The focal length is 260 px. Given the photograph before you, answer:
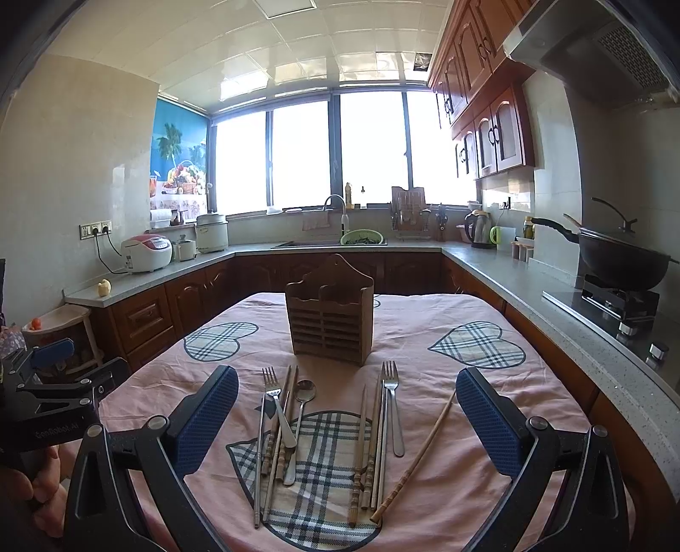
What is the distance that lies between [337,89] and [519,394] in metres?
2.654

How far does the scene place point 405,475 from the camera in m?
0.218

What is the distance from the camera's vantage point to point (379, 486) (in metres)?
0.213

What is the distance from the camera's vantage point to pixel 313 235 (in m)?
2.226

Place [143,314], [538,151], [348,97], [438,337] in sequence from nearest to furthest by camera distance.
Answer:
[438,337] < [538,151] < [143,314] < [348,97]

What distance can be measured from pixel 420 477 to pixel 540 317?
0.466m

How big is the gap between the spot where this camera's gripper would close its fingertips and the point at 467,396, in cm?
6.2

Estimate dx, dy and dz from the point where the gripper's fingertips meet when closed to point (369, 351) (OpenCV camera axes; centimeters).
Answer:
(4.5, 7.8, 35.8)

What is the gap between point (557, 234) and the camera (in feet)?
2.503

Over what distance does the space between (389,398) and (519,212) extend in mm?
1697

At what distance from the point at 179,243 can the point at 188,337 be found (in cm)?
122.6

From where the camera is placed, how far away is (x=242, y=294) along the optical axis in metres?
1.863

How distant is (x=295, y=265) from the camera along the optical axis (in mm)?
1741

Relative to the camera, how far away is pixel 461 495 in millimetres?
186

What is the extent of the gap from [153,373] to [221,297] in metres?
1.325

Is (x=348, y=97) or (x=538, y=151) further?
(x=348, y=97)

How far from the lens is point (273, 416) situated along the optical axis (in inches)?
13.04

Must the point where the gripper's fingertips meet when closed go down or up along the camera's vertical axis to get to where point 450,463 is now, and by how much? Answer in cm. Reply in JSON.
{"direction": "down", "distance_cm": 15.7}

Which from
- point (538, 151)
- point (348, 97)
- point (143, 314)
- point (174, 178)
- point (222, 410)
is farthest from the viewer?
point (348, 97)

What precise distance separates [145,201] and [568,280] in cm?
245.7

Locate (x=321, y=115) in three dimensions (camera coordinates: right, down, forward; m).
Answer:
(-0.226, -1.687, 2.093)

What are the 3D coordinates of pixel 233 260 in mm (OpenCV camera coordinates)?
(-811, -219, 1776)

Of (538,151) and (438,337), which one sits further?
(538,151)

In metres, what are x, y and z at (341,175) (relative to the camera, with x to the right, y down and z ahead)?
(-0.025, -1.059, 2.238)

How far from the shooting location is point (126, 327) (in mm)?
851

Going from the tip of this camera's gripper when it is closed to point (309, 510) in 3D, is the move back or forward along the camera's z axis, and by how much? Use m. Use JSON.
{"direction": "forward", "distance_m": 0.059}
